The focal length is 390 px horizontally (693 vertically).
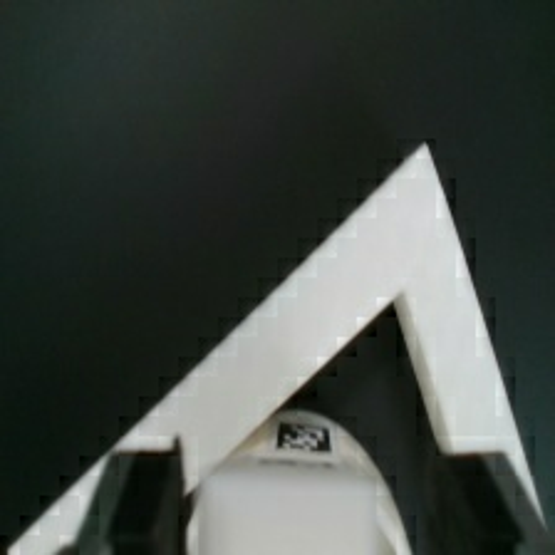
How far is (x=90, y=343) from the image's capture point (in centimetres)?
17.1

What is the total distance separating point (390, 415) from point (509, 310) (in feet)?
0.174

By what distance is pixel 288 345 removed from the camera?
135mm

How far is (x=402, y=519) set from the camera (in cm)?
16.4

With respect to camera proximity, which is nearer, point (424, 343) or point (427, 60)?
point (424, 343)

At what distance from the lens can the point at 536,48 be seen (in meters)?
0.156

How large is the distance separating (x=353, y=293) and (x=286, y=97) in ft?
0.192

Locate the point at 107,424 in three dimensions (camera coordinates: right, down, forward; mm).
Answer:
(-75, 37, 171)

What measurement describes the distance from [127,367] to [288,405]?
70 millimetres

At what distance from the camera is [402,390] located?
0.163 meters

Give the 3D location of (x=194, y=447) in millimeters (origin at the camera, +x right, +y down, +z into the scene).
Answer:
(-31, 35, 138)

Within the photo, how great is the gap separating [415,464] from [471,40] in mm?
99

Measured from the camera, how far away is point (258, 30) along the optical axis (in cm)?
16.3

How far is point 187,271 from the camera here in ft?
0.548

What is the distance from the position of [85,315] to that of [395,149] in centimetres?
13.7

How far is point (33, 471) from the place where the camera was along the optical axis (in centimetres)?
17.3

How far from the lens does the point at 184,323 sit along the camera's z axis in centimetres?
16.8

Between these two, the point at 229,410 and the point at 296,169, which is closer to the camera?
the point at 229,410

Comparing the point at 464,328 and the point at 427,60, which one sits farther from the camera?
the point at 427,60

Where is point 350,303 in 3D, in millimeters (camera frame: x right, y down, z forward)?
(24, 6, 133)

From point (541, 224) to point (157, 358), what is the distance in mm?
161
